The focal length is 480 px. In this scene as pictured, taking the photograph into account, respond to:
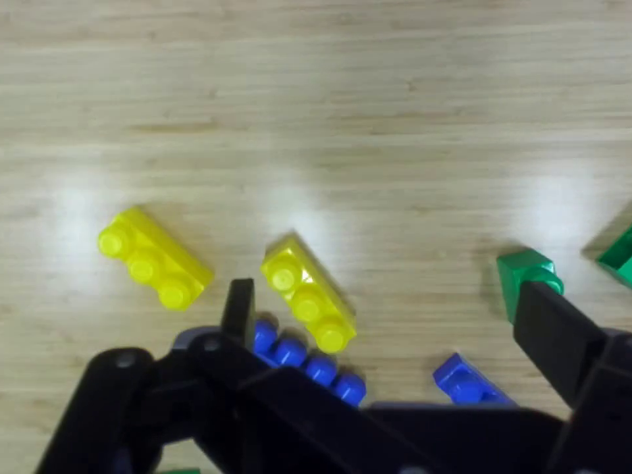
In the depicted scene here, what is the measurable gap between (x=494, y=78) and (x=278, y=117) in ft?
0.575

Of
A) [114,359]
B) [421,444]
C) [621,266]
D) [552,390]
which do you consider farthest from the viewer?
[552,390]

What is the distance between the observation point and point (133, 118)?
40.7 cm

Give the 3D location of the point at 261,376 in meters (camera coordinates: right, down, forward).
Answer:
(-0.011, 0.028, 0.096)

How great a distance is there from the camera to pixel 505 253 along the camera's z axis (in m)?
0.423

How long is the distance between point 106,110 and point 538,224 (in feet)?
1.242

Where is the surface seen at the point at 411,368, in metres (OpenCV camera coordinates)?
(0.089, 0.122, 0.451)

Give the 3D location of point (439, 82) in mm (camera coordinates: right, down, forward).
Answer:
(99, -124, 392)

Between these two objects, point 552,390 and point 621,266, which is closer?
point 621,266

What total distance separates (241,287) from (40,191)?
1.176 feet

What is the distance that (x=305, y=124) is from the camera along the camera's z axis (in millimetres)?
402

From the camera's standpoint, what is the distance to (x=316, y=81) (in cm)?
39.4

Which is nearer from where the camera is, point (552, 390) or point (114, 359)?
point (114, 359)

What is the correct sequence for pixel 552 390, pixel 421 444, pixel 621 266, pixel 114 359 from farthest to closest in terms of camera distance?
pixel 552 390 > pixel 621 266 > pixel 114 359 > pixel 421 444

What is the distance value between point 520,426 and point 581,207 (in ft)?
1.226

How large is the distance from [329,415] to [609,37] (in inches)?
16.31

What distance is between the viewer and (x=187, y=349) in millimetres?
114

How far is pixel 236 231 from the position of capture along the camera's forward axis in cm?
42.5

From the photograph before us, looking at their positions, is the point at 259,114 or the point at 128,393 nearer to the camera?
the point at 128,393

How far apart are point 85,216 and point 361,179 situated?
0.247 m

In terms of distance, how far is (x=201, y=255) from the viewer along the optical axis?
16.97 inches

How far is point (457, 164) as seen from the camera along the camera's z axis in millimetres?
406

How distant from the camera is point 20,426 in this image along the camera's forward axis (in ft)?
1.570
